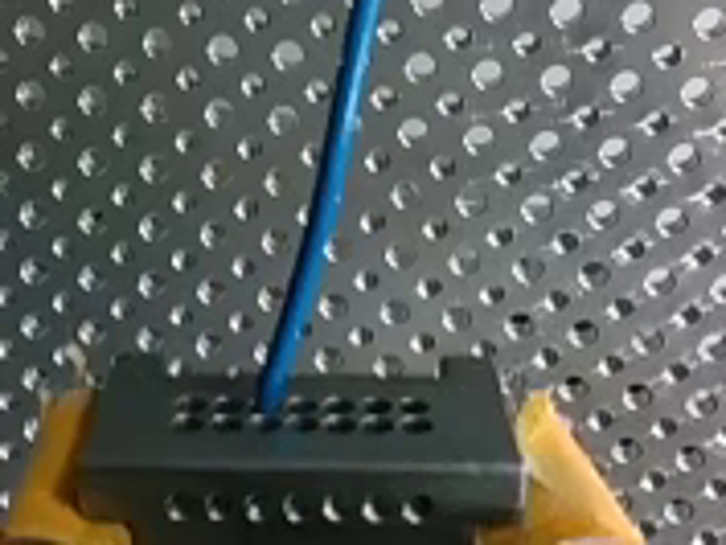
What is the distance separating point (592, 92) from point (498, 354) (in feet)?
0.299

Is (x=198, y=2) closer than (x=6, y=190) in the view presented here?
Yes

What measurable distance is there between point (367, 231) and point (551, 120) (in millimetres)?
66

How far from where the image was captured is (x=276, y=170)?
1.263 ft

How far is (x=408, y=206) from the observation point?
1.272 ft

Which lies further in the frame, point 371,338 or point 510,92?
point 371,338

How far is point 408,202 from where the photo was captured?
388 mm

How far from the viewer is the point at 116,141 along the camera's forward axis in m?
0.386

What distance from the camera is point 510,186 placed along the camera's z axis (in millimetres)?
382

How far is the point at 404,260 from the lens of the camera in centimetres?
39.7

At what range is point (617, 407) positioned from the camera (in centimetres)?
40.9

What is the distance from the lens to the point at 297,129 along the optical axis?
379 millimetres

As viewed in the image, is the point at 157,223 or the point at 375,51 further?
the point at 157,223

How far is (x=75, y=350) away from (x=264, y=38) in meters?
0.127

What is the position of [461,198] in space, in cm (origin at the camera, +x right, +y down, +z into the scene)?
(3.1, -2.3, 38.7)

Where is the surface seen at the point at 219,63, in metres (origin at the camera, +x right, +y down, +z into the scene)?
(-0.044, -0.064, 0.373)

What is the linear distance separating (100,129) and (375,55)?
9.0 cm
